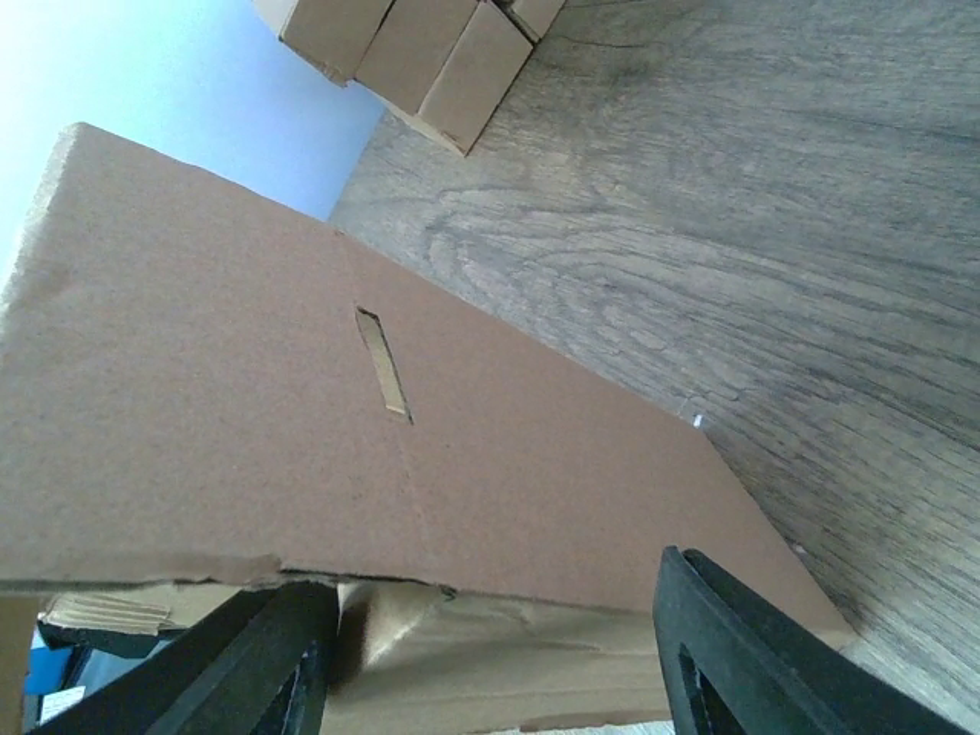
Where in the image can you see any box?
(308,415)
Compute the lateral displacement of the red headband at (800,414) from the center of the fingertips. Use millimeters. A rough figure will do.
no red headband in view
